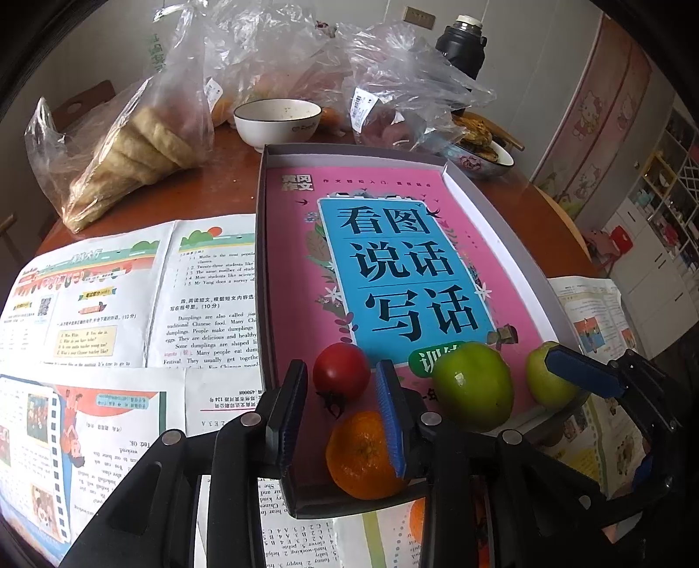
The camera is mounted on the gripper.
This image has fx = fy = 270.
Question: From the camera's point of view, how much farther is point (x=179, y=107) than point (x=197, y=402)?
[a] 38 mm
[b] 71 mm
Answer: b

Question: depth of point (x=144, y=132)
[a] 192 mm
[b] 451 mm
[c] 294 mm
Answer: a

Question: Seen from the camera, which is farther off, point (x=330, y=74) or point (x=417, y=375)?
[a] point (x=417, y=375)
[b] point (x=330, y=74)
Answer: b

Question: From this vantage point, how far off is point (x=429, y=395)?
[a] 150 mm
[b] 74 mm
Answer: a

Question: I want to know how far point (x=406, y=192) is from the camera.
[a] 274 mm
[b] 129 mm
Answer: a

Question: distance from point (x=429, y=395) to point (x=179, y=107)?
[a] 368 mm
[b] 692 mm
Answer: a

